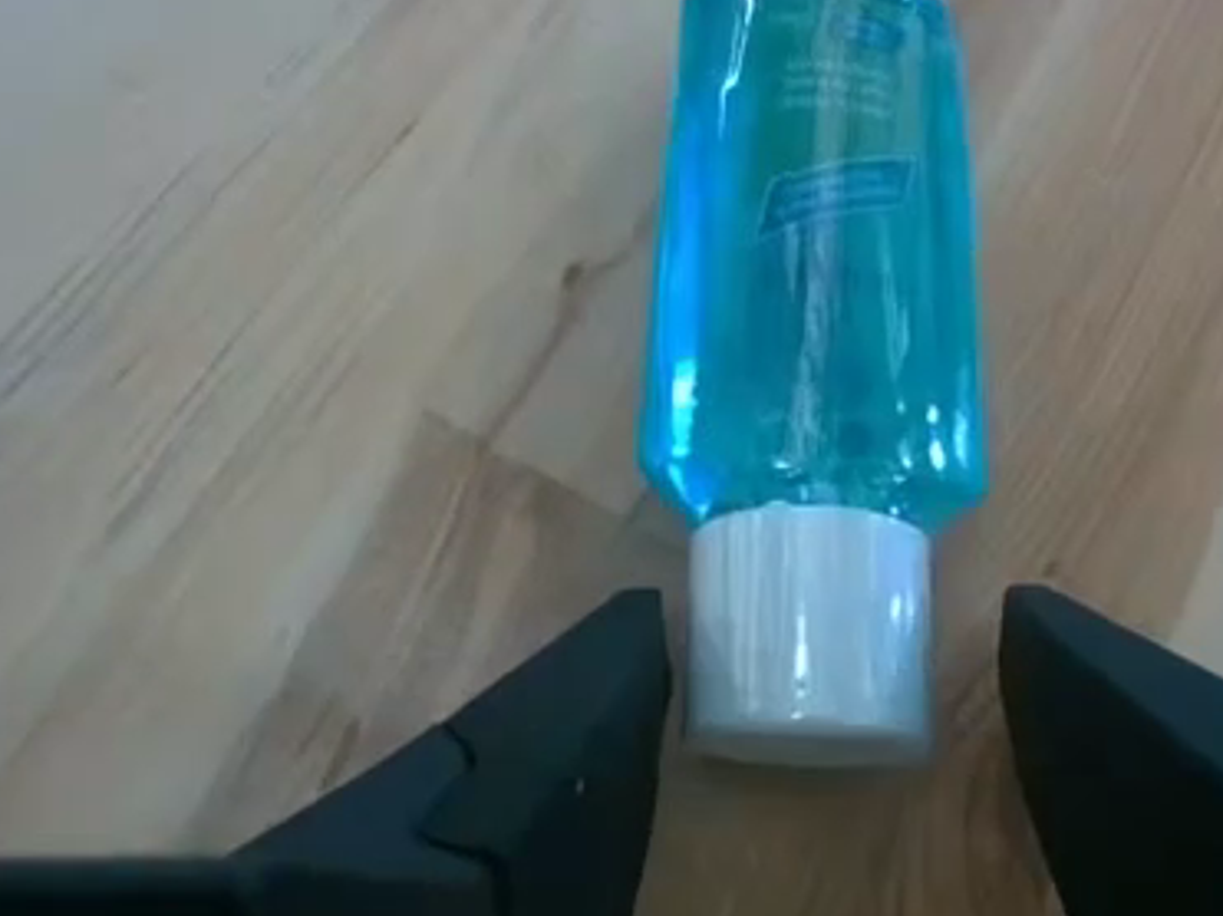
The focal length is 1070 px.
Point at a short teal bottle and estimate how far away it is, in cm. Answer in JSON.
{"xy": [809, 436], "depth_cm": 9.7}
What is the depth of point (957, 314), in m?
0.107
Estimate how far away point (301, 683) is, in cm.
10.6
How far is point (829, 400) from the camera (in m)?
0.099
